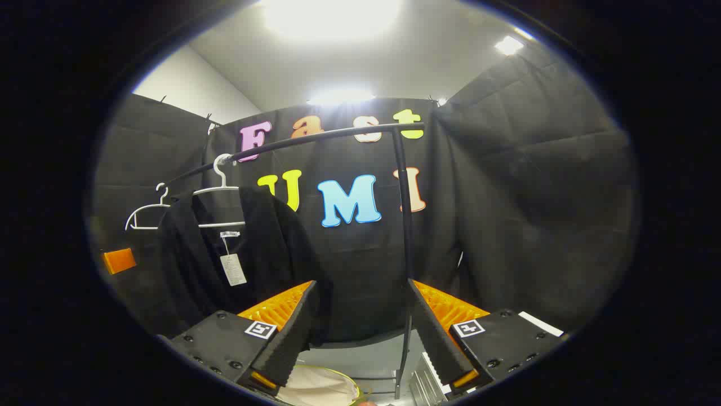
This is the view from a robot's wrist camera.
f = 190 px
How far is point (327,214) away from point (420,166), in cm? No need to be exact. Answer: 65 centimetres
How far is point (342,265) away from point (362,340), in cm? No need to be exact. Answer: 72 centimetres
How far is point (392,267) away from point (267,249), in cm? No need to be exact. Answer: 76 centimetres
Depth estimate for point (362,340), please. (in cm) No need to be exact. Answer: 94 centimetres
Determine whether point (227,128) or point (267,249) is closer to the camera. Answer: Point (267,249)
